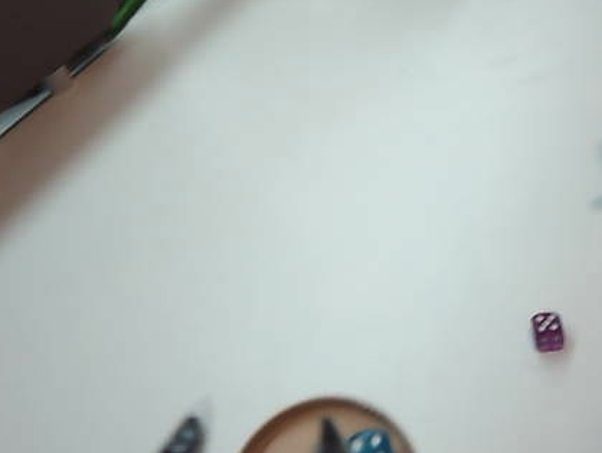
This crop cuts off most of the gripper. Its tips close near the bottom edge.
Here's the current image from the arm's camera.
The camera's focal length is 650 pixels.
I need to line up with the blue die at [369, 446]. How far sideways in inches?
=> Right by 0.8 in.
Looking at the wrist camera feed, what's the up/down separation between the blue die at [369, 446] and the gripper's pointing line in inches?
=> Down by 2.4 in.
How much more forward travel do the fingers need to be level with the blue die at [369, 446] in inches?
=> 1.9 in.
